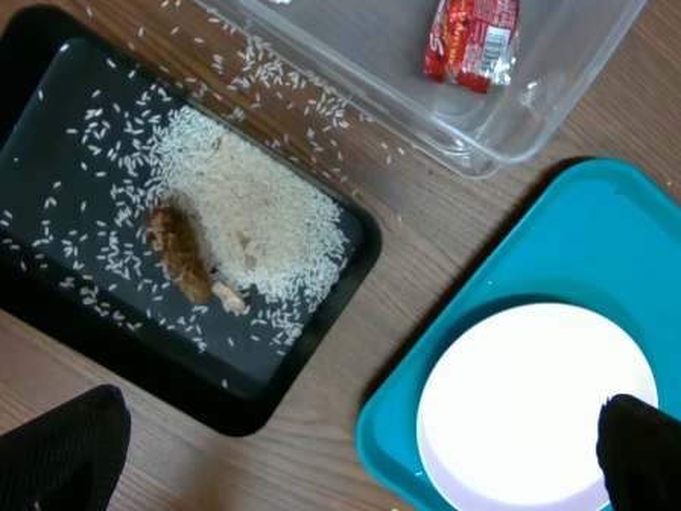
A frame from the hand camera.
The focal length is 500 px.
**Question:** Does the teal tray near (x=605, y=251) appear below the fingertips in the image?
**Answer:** no

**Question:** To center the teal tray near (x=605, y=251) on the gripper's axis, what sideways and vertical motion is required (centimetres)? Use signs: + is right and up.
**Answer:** +18.3, -10.3

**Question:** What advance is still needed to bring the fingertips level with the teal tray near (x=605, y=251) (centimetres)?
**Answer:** 26.5

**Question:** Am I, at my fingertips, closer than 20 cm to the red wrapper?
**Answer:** no

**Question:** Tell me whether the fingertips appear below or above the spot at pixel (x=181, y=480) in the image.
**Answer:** above

